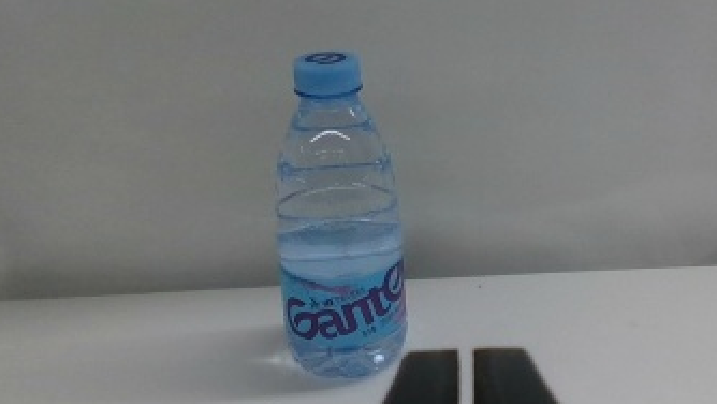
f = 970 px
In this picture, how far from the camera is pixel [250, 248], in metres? Roughly 0.634 m.
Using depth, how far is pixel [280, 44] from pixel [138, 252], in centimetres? ~16.7 cm
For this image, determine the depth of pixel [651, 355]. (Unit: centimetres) I'd estimate 51.2 cm.
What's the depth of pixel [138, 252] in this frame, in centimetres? Looks like 63.5 cm.
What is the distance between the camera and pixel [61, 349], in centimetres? Its depth is about 56.6 cm.
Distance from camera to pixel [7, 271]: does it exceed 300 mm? yes
